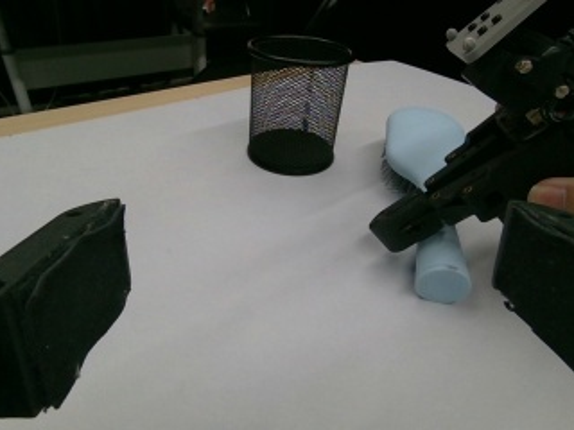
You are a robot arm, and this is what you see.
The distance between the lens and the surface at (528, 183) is 7.8 inches.
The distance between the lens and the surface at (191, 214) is 11.5 inches.
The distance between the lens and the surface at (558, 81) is 7.0 inches.
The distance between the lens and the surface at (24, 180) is 12.1 inches.
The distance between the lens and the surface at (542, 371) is 8.1 inches.
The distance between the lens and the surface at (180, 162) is 13.8 inches.
